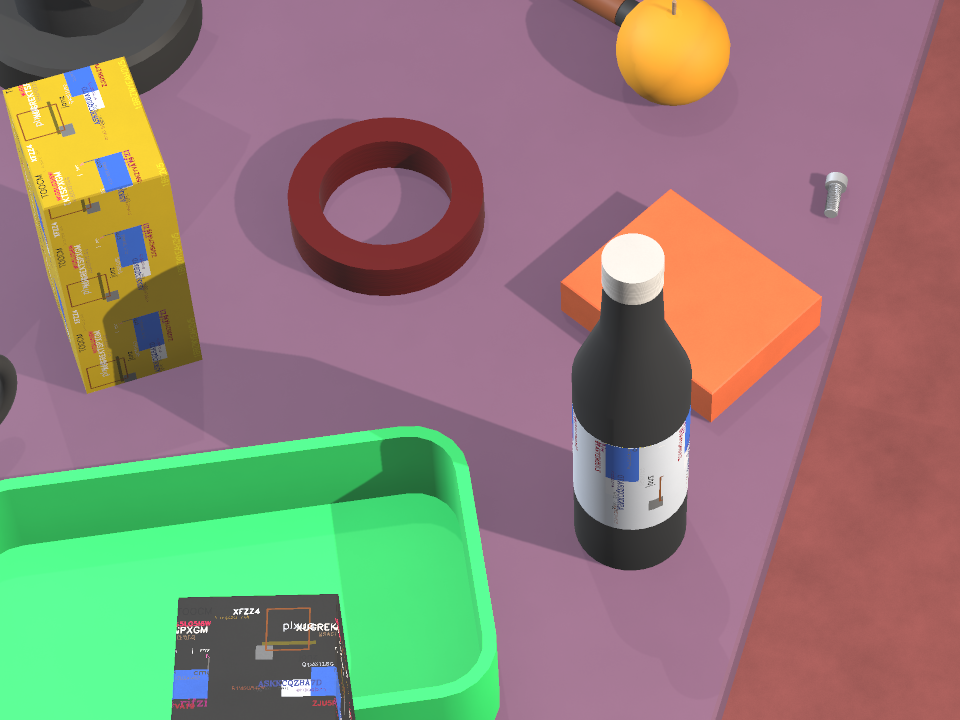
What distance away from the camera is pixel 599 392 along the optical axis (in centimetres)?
150.9

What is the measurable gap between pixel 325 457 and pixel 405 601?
0.284ft

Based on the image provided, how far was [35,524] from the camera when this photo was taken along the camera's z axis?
162.8cm

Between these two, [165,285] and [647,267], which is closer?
[647,267]

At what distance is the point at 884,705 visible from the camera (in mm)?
2417

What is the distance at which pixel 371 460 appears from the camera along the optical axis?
1623mm

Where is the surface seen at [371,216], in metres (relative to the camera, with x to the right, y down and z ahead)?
(-0.063, -0.083, 1.770)

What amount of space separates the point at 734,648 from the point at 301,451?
0.814ft

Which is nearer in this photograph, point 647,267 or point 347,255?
point 647,267

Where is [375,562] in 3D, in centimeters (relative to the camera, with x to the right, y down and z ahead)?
(-5.5, 10.7, 162.8)

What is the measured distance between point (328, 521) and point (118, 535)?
113mm

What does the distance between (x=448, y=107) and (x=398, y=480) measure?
0.277m

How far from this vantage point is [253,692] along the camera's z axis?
135.3 cm

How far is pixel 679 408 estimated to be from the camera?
152.1cm

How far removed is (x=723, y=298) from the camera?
1.692 m

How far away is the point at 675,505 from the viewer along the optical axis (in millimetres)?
1591

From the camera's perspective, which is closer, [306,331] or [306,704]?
[306,704]

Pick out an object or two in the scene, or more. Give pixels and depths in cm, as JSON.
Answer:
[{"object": "bottle", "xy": [631, 416], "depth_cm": 151.0}, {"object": "bolt", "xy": [834, 192], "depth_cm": 175.6}]
